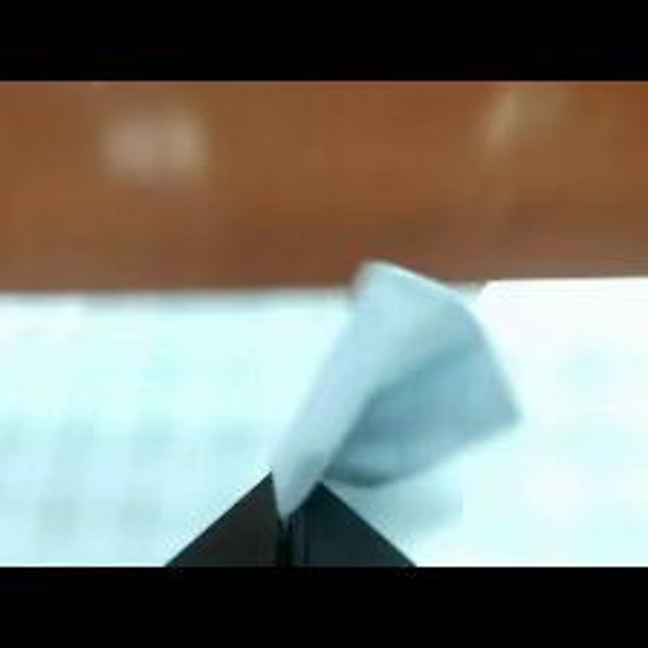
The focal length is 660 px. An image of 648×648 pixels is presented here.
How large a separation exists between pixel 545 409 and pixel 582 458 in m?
0.050

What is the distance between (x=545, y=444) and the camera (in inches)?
21.70

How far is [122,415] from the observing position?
63.0 centimetres

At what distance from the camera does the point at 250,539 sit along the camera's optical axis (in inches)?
5.69

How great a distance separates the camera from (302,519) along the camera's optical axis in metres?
0.165

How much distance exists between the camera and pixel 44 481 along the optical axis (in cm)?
61.6

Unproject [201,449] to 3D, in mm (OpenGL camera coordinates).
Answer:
(-73, -80, -602)

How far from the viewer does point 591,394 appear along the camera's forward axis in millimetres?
563

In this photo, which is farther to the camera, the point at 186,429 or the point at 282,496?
the point at 186,429

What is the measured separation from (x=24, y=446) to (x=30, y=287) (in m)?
0.183

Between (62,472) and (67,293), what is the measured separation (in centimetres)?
19.8

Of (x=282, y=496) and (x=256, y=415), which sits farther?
(x=256, y=415)

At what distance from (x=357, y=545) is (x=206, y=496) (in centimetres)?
45.6

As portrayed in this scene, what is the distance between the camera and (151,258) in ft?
2.319

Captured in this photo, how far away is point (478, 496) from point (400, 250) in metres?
0.255

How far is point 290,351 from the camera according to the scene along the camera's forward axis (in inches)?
24.74

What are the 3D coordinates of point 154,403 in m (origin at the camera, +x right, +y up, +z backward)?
(-0.120, -0.039, -0.629)

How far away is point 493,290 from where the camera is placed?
0.623m

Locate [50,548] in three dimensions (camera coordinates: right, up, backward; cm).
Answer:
(-20.4, -16.5, -58.8)

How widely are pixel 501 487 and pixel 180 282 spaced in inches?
14.55
